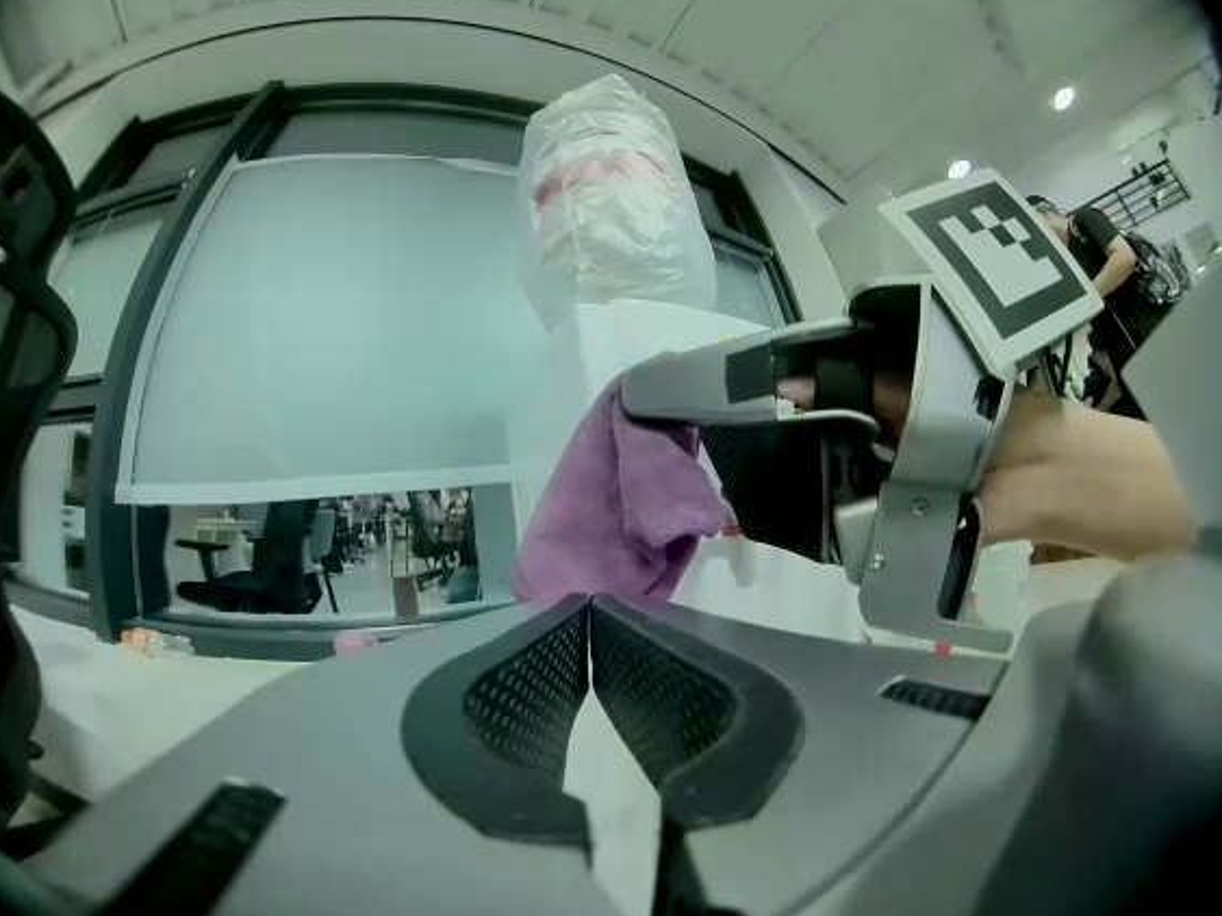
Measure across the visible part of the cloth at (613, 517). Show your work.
Actual size ~ 7.9 cm
Opposite edges: (548, 482), (691, 559)
Size in the image = sqrt((691 - 548)**2 + (559 - 482)**2) = 162 px
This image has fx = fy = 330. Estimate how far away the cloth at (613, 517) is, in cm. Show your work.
Depth = focal length * actual size / size in the image = 330 * 7.9 / 162 = 16.1 cm
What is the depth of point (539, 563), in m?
0.15
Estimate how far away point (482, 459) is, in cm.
83.0
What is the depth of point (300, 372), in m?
0.69
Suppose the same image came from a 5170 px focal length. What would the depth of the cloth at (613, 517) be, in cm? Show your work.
Depth = focal length * actual size / size in the image = 5170 * 7.9 / 162 = 252.1 cm
